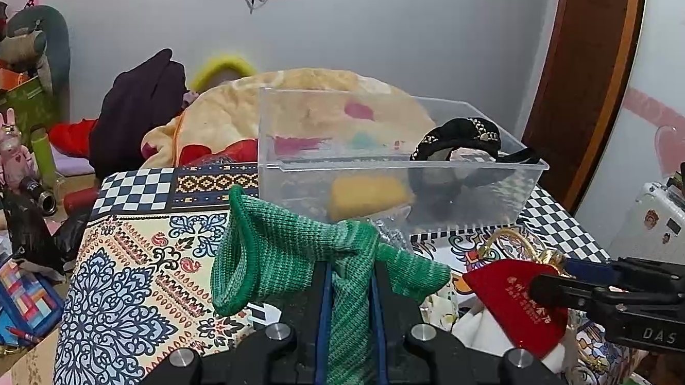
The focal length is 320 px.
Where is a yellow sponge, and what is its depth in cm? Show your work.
Location: (356, 194)
Edges: (328, 200), (405, 186)
Size in the image = sqrt((405 - 328)^2 + (200 - 186)^2) = 78 px
Physical size ≈ 5.6 cm
Depth = focal length * physical size / size in the image = 320 * 5.6 / 78 = 23.0 cm
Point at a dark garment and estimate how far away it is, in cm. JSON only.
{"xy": [144, 99], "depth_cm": 67.3}
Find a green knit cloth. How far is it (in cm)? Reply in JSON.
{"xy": [270, 250], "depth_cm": 12.2}
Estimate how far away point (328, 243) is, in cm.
11.7
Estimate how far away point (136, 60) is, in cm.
119.8
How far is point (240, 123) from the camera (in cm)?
72.9
